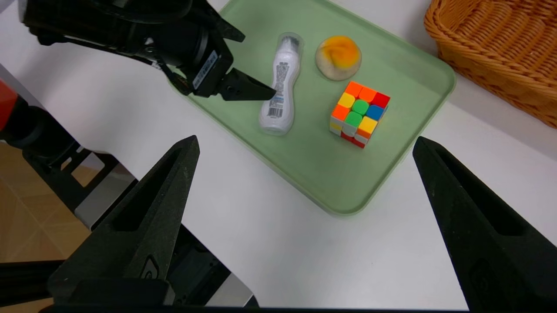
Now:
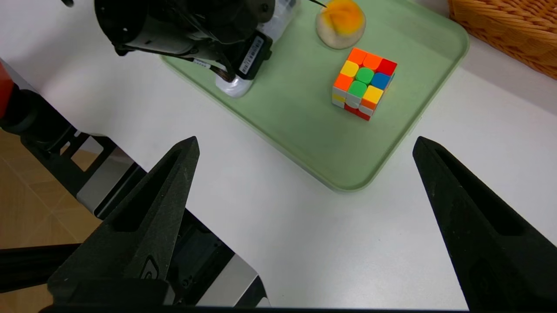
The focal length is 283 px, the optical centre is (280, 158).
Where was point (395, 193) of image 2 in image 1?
[388, 218]
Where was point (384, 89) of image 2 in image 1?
[378, 120]
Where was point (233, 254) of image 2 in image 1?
[229, 273]
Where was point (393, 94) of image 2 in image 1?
[386, 125]
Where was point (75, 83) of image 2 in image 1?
[83, 102]
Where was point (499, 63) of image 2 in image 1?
[483, 99]
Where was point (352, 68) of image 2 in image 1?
[348, 100]
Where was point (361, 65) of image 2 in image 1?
[357, 97]
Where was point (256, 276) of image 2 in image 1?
[252, 296]
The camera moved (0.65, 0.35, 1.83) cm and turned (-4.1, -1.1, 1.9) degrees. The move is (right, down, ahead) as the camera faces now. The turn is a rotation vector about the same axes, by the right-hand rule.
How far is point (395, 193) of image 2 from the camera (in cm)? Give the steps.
Same point in image 1: (388, 218)
Lens distortion: small
Without the rotation = (388, 218) rotated by (4.1, 1.1, -1.9) degrees = (395, 194)
Shift in y = 194 - 193 = 1 px, too small to triangulate
Depth by eye: about 34.7 cm
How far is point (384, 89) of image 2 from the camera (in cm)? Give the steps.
Same point in image 1: (378, 120)
Lens distortion: small
Without the rotation = (378, 120) rotated by (4.1, 1.1, -1.9) degrees = (384, 95)
Shift in y = 95 - 89 = 6 px, too small to triangulate
Depth by eye: about 31.6 cm
